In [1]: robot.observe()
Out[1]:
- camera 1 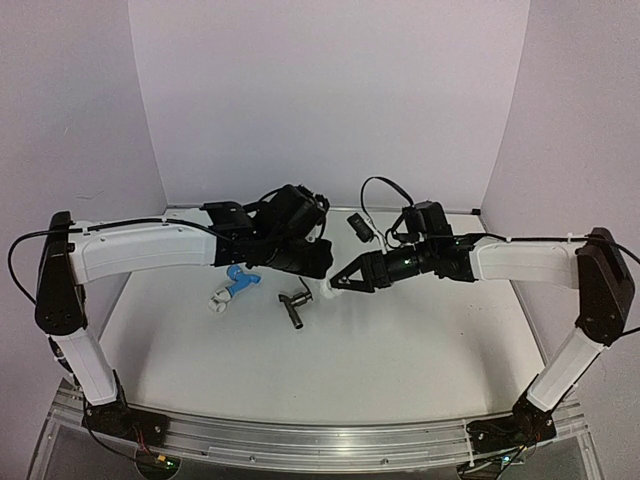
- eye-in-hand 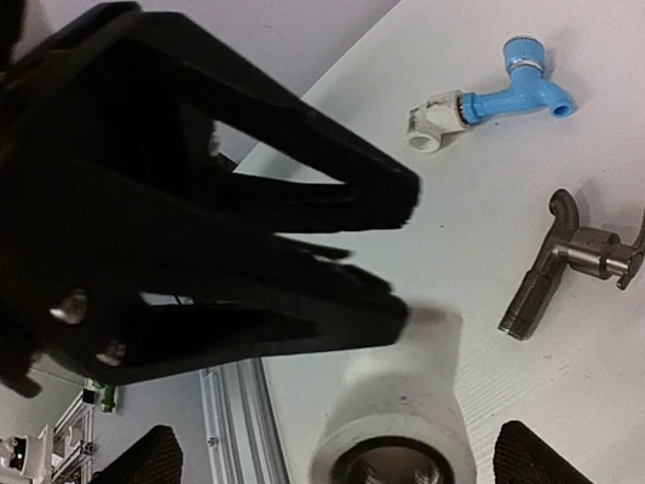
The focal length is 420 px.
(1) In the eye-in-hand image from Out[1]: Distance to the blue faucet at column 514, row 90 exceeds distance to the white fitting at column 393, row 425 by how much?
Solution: The gap is 224mm.
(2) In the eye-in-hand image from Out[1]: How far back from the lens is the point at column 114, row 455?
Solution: Approximately 573mm.
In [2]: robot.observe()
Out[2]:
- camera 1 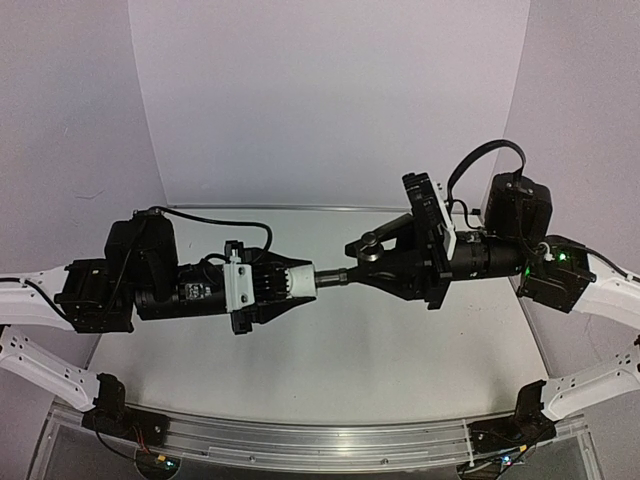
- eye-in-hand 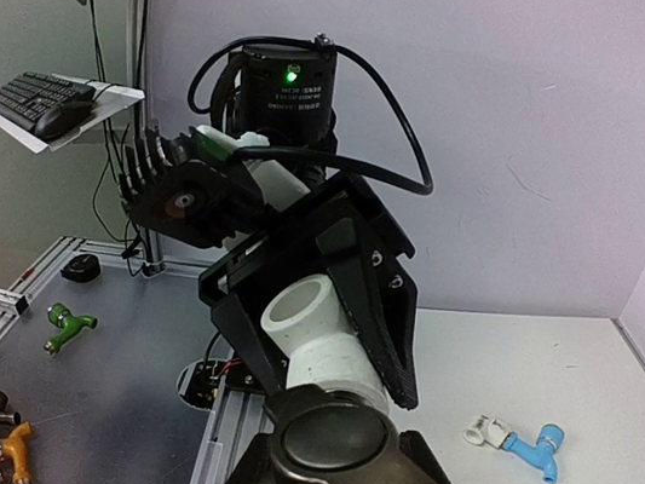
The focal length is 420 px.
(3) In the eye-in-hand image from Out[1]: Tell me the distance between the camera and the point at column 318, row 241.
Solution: Close to 445mm.
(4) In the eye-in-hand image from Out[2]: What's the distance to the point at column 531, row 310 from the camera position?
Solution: I'd estimate 812mm.
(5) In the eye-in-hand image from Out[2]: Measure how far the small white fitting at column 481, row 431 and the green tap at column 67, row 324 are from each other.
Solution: About 660mm, straight-line.
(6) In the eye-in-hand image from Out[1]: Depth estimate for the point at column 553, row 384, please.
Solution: The depth is 221mm.
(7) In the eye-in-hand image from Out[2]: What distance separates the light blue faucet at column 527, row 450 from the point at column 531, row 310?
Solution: Estimated: 397mm.
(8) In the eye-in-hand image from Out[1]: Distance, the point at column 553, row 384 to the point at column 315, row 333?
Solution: Estimated: 212mm.
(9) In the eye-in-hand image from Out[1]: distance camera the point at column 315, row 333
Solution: Its depth is about 82mm.
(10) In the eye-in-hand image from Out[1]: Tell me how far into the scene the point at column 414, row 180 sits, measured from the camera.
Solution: Its depth is about 94mm.
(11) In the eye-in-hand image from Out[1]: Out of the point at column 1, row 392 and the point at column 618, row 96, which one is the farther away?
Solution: It would be the point at column 1, row 392.
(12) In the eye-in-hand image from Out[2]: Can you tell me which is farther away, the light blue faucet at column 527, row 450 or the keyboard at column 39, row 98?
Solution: My answer is the keyboard.
